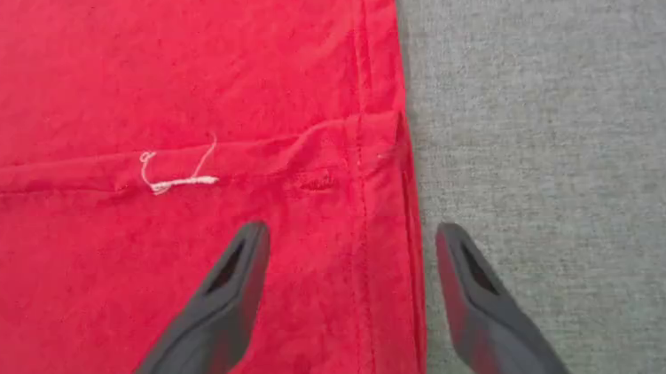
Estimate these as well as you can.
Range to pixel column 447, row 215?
14.1 cm
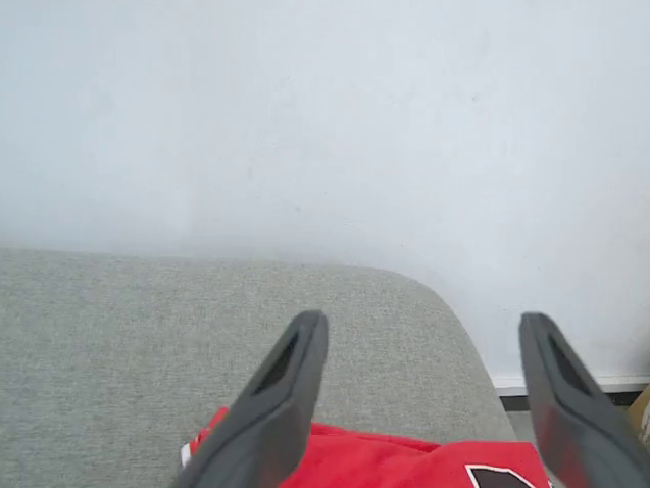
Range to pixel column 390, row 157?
51.7 cm
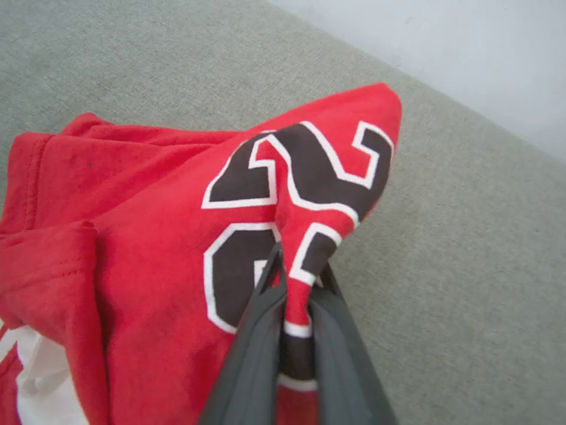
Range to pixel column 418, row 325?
17.3 cm
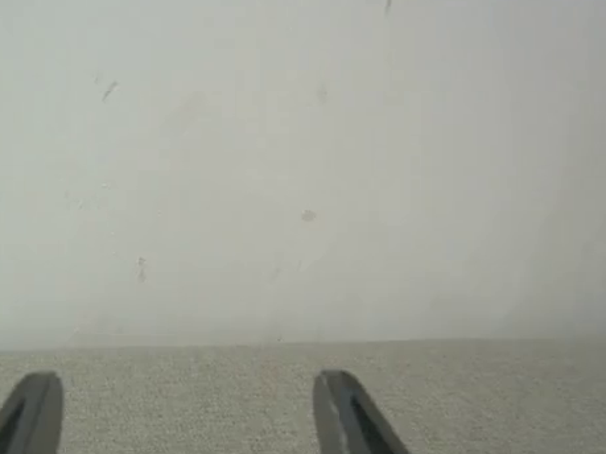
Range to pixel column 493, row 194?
55.2 cm
